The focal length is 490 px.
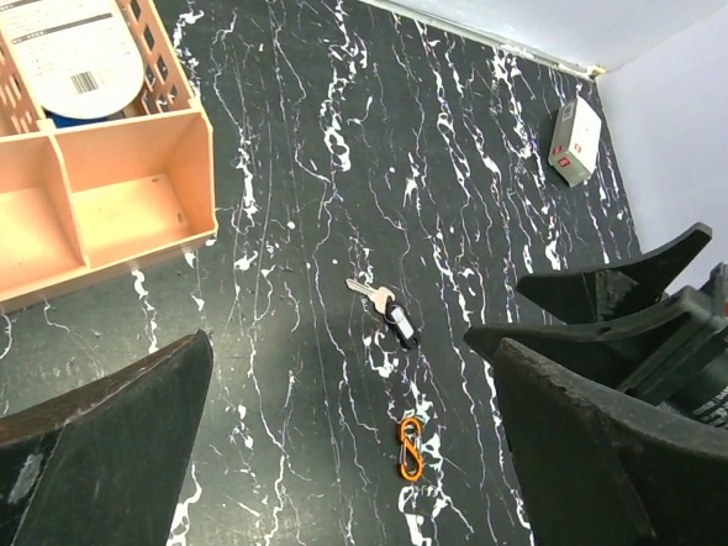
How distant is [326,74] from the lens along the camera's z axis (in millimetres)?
467

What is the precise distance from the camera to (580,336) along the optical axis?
0.242 meters

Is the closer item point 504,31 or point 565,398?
point 565,398

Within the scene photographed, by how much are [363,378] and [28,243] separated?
256mm

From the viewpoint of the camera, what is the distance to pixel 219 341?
344 millimetres

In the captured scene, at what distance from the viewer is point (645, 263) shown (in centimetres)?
31.0

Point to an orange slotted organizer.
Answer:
[80, 194]

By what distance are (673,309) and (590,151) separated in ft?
1.680

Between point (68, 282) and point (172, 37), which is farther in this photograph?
point (172, 37)

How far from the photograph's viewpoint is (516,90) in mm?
655

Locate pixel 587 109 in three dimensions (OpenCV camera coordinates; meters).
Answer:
(0.314, -0.229, 0.685)

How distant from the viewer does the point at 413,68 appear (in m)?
0.544

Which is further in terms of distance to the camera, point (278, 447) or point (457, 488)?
point (457, 488)

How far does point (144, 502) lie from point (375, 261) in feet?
1.161

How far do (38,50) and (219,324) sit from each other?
0.203 m

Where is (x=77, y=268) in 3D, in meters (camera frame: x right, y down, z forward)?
(-0.168, -0.003, 0.278)

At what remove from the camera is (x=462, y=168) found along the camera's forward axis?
0.548 metres

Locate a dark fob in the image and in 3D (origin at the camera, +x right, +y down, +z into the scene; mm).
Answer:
(402,329), at (35, 51, 439)

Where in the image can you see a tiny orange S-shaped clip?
[409,449]

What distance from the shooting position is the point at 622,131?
32.28 inches
